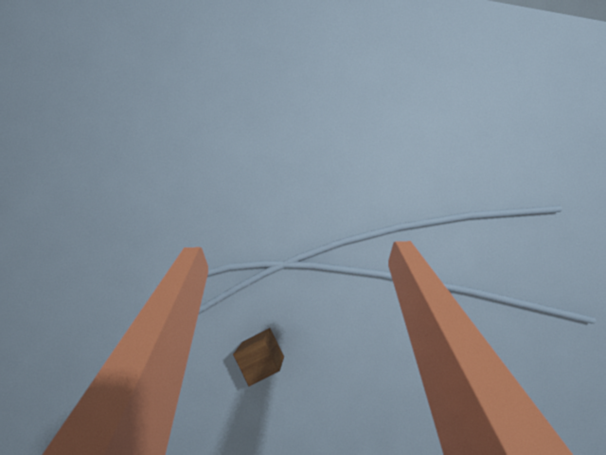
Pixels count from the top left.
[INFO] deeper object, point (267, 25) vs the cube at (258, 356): point (267, 25)
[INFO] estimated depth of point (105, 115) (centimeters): 29.1
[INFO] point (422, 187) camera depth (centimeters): 26.6
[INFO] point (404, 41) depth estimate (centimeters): 27.0
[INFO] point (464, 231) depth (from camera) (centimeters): 26.2
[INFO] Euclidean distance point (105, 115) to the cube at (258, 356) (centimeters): 29.4
